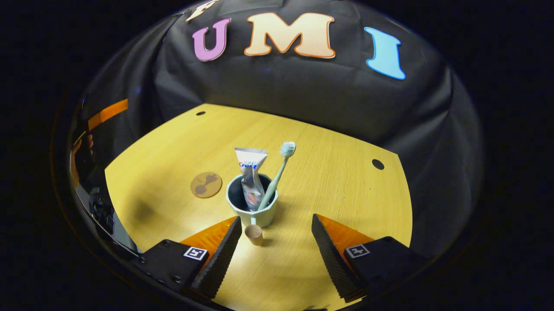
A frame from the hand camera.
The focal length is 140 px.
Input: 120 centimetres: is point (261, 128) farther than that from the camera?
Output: No.
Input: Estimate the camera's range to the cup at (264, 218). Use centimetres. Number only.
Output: 19.8
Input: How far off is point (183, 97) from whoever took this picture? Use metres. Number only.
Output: 0.649
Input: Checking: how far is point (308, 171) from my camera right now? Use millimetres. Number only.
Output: 353
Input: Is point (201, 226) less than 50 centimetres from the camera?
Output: Yes.
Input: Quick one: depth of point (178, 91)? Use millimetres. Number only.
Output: 616
